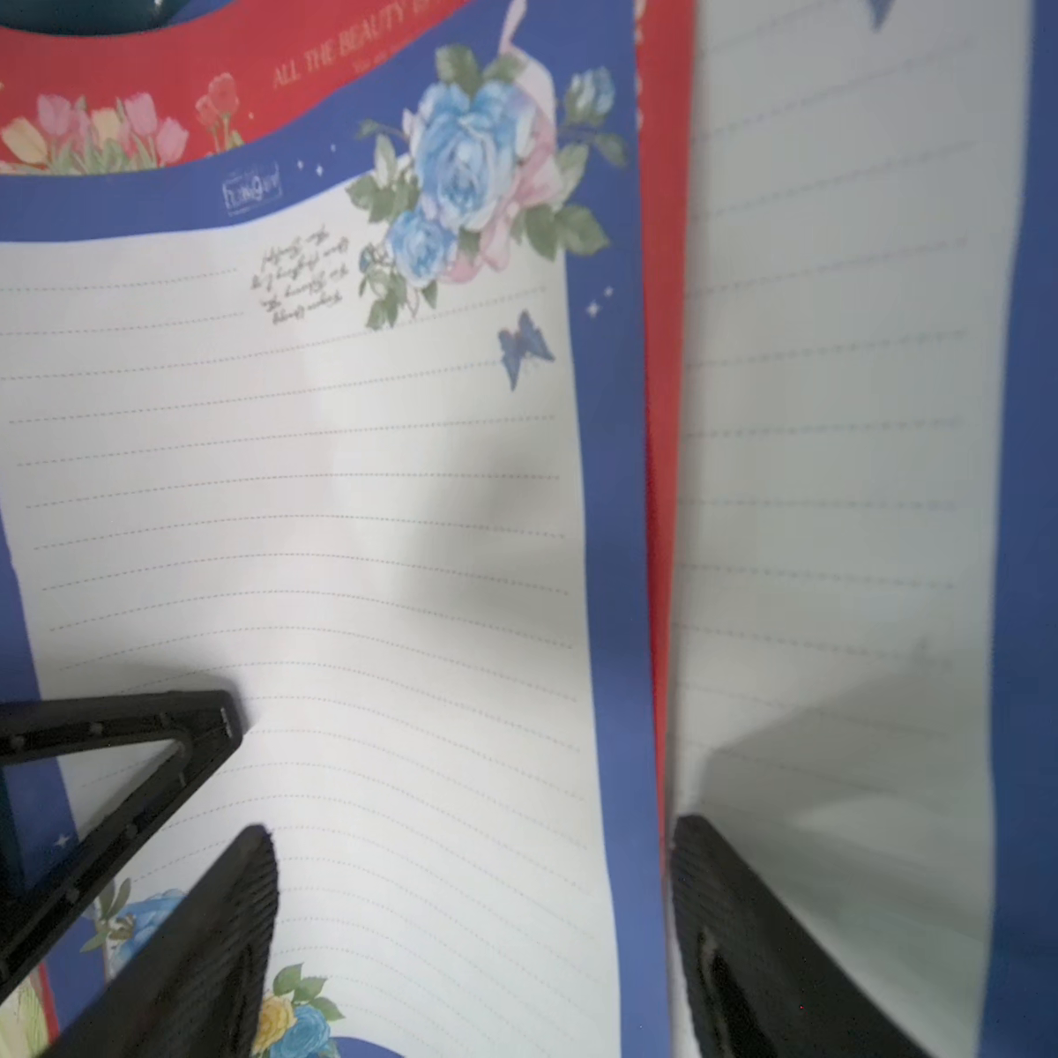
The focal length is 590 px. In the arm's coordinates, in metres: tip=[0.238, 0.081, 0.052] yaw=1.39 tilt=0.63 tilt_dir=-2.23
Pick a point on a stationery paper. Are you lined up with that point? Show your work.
Stationery paper: at (287, 549)
Spot straight below the gripper: (556, 756)
Offset right in the picture ≈ -0.066 m
Offset up in the picture ≈ 0.034 m
Picture right, in the arm's axes = (cos(yaw), sin(yaw)) = (cos(1.39), sin(1.39)) = (0.180, 0.984)
Picture up, in the arm's axes = (-sin(yaw), cos(yaw)) = (-0.984, 0.180)
Move = offset right × picture right + offset up × picture up = -0.066 × (0.180, 0.984) + 0.034 × (-0.984, 0.180) = (-0.045, -0.059) m
Goal = tip + move = (0.238, 0.081) + (-0.045, -0.059) = (0.193, 0.022) m
Length of the move = √((-0.045)² + (-0.059)²) = 0.074 m
Lined up (within 0.02 m)? 0.074 ≥ 0.02, so no
